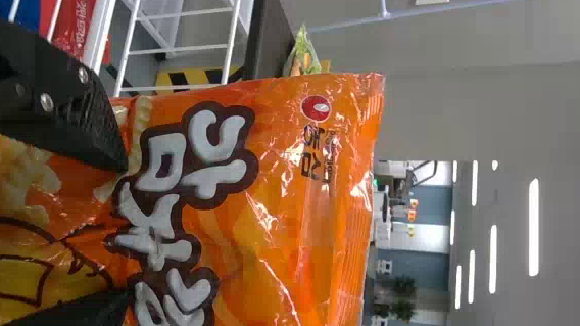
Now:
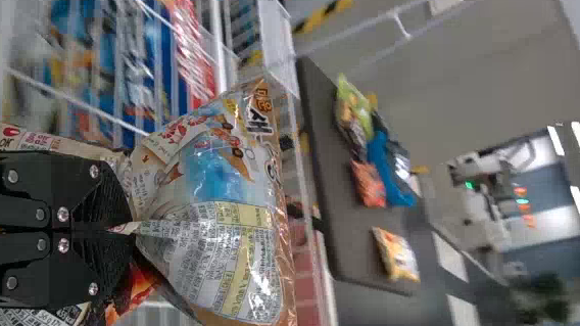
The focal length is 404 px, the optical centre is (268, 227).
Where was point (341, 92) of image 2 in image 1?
[297, 47]
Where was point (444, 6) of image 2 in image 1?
[429, 0]
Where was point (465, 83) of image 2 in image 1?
[419, 89]
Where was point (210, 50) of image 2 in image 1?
out of view
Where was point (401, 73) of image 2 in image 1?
[364, 52]
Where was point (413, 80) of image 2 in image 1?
[372, 64]
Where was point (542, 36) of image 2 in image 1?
[505, 72]
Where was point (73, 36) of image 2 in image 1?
out of view
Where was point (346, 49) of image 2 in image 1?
[316, 1]
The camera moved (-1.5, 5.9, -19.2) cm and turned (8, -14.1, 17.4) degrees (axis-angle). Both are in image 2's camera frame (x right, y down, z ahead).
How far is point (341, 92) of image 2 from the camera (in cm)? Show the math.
Match in image 1: (297, 47)
Lens distortion: small
With the camera's turn undone = (297, 47) rotated by (-8, 14.1, -17.4) degrees = (348, 91)
Parallax in x = 348 - 341 = 7 px, too small to triangulate
Depth by eye ≈ 146.2 cm
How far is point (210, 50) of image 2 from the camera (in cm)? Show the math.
Match in image 1: out of view, so can't triangulate
Depth by eye ≈ 54.0 cm
